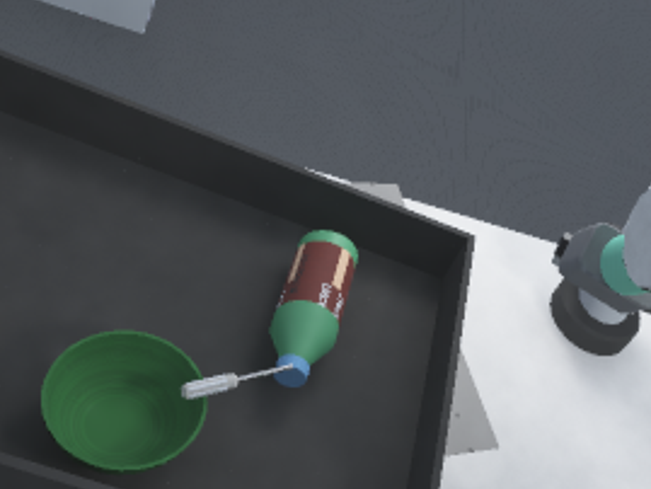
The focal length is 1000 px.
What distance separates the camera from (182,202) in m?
1.082

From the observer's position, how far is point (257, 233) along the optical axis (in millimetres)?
1086

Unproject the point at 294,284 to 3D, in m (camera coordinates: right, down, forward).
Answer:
(-0.028, 0.037, 0.990)

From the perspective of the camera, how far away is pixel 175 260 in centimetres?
103.2

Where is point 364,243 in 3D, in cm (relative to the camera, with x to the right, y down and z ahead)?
(4.3, -0.2, 111.2)

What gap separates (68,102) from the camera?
1058 millimetres

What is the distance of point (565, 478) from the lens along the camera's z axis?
3.304ft

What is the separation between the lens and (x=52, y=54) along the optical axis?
235.2 centimetres

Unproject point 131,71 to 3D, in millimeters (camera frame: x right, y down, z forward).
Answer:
(-441, -402, 2397)

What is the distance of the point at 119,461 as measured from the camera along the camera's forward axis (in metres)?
0.878

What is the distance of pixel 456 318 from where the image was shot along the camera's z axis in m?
0.996

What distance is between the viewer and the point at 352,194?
106.5 centimetres
